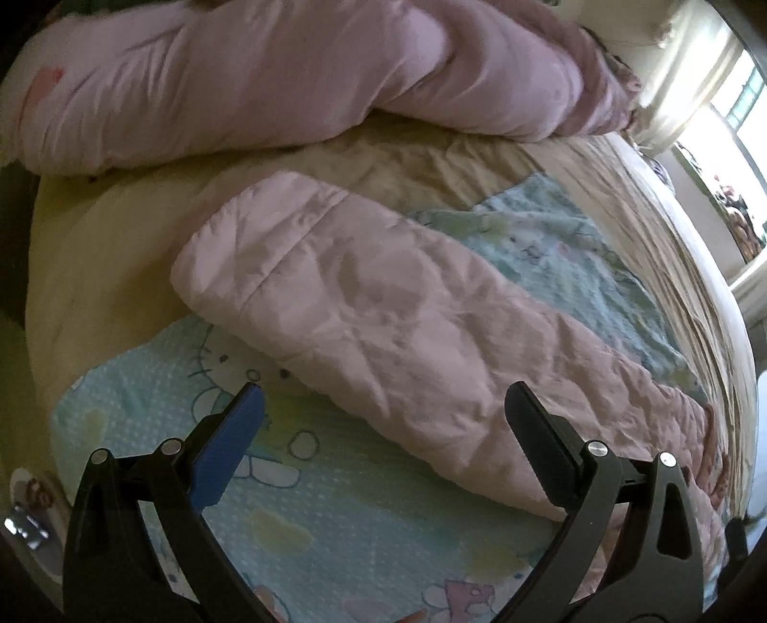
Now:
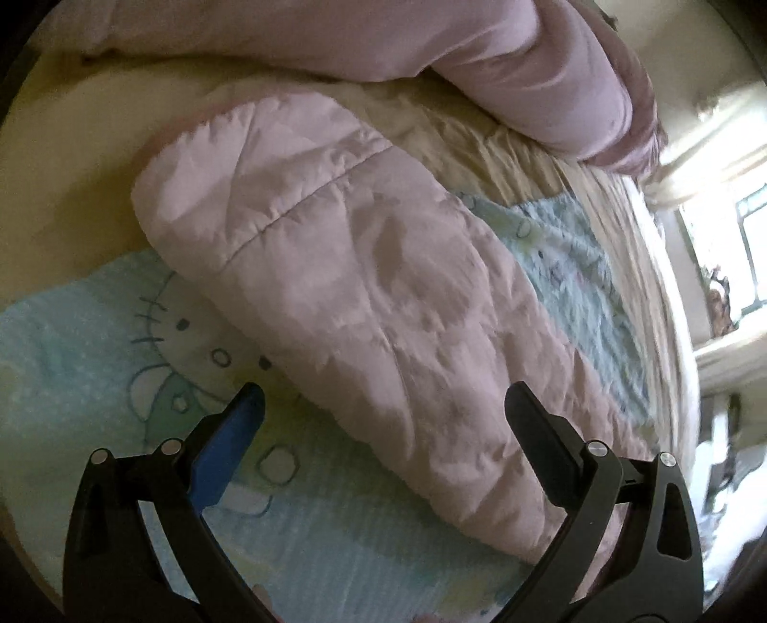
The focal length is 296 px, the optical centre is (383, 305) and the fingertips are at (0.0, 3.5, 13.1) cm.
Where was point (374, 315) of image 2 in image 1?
[342, 322]
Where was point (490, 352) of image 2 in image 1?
[453, 332]
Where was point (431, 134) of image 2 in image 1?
[391, 167]
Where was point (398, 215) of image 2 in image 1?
[353, 249]
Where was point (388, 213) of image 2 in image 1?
[345, 250]
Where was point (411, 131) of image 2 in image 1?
[371, 170]
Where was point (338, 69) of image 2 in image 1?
[296, 140]
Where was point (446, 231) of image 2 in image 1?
[394, 250]
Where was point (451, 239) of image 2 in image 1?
[400, 255]
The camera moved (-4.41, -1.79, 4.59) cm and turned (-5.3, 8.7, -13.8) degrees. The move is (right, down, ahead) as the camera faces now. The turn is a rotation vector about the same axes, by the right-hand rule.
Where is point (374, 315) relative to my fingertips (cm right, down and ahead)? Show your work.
Same point in image 1: (342, 322)
Lens distortion: small
With the camera's turn undone = (342, 322) rotated by (5.3, -8.7, 13.8) degrees = (296, 279)
Shift in x = 296 − 374 = -78 px
Pixels from centre = 296 − 383 = -87 px
Depth = (focal length × move right − pixels from centre × move ahead) / shift = (296 × (-4.41) − (-87) × 4.59) / (-78) = (-1305.36 − (-399.33)) / (-78) = -906.03 / (-78) = 11.6 cm
Right of the camera = (x − centre x) × depth / focal length = (374 − 383) × 11.6 / 296 = -0.4 cm
Down from the camera = (y − centre y) × depth / focal length = (315 − 305) × 11.6 / 296 = 0.4 cm
Offset = (right, down, depth) − fingertips = (-0.4, 0.4, 11.6) − (0.0, 3.5, 13.1) = (-0.4, -3.1, -1.5) cm
If I closed now, would that point be between the fingertips? no
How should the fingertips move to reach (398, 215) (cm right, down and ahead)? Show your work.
Same point in image 1: (353, 249)
Lens distortion: small
With the camera's turn undone = (353, 249) rotated by (5.3, -8.7, 13.8) degrees = (324, 207)
Shift in x = 324 − 398 = -74 px
Pixels from centre = 324 − 383 = -59 px
Depth = (focal length × move right − pixels from centre × move ahead) / shift = (296 × (-4.41) − (-59) × 4.59) / (-74) = (-1305.36 − (-270.81)) / (-74) = -1034.55 / (-74) = 14.0 cm
Right of the camera ≈ 0.7 cm
Down from the camera ≈ -4.5 cm
Offset = (right, down, depth) − fingertips = (0.7, -4.5, 14.0) − (0.0, 3.5, 13.1) = (0.7, -8.0, 0.9) cm
If I closed now, would that point be between the fingertips? no
